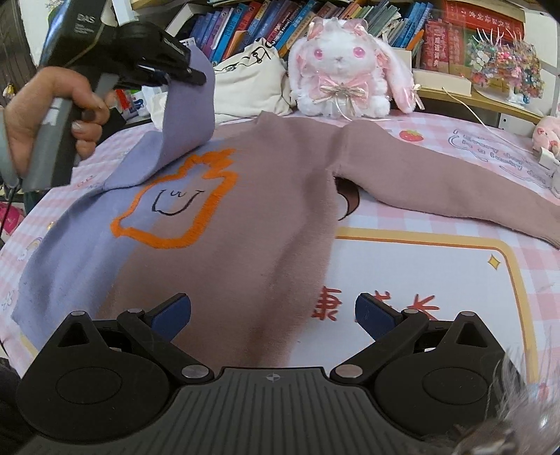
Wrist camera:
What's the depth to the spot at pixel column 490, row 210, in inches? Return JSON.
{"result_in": 7.5}

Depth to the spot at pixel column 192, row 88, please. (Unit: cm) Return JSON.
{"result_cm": 24.9}

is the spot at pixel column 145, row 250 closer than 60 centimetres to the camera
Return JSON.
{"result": true}

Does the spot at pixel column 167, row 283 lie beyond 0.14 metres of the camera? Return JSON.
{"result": true}

